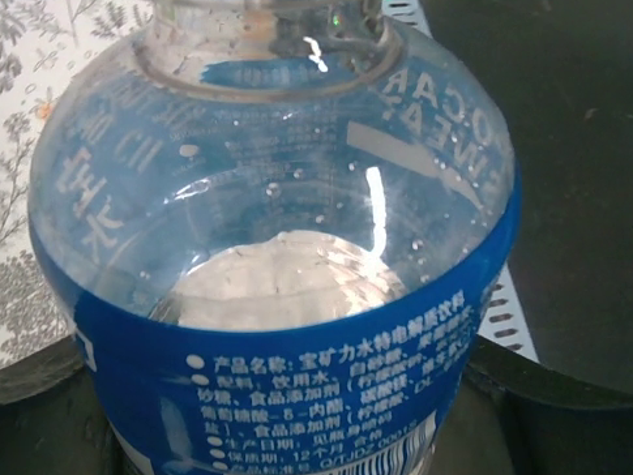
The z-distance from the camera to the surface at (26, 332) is 0.308 m.
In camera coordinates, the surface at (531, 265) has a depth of 0.399 m.
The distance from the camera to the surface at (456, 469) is 0.089 m.
